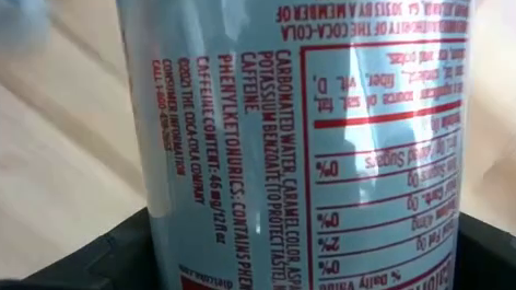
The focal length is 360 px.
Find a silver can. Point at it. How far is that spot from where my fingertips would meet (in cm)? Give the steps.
Where the fingertips would meet: pixel (306, 210), depth: about 10.9 cm
Silver can: pixel (295, 142), depth: about 5.8 cm
Ahead = object depth - fingertip depth = 5.8 - 10.9 = -5.1 cm
Right of the fingertips: about -0.7 cm
Down from the fingertips: about -2.0 cm
Total distance = sqrt(ahead^2 + right^2 + down^2) = sqrt((-5.1)^2 + (-0.7)^2 + (-2.0)^2) = 5.5 cm
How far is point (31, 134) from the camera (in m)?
0.197
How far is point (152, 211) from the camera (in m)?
0.073
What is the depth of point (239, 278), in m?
0.064
